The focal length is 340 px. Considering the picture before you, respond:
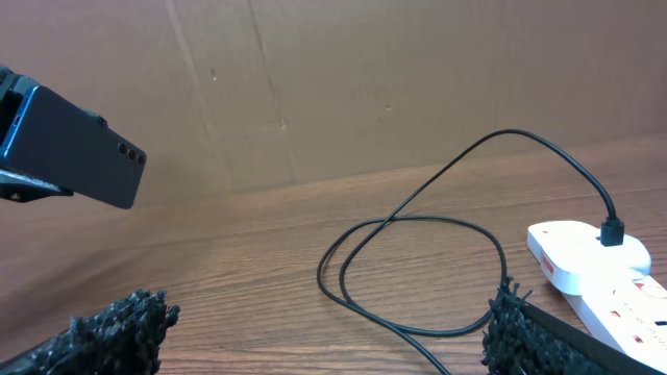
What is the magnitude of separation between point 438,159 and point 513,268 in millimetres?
302

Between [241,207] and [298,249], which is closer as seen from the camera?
[298,249]

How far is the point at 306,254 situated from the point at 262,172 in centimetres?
27.2

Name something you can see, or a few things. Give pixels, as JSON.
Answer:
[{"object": "charger", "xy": [511, 131]}]

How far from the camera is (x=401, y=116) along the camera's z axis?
596 mm

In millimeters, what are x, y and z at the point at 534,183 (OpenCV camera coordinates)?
(296, -3, 488)

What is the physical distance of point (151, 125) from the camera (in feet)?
2.140

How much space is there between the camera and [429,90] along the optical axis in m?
0.572

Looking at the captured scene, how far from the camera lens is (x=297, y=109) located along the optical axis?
0.611 metres

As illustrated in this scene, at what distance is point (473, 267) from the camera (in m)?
0.364

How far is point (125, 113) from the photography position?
64.7cm

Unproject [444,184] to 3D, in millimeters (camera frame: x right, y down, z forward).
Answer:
(183, -2, 543)

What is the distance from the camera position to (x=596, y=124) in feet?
1.848

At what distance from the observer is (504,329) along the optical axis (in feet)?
0.288

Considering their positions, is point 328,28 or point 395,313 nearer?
point 395,313

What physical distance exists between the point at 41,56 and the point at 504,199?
83.0cm

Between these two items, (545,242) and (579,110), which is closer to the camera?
(545,242)

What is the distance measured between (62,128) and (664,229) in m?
0.613
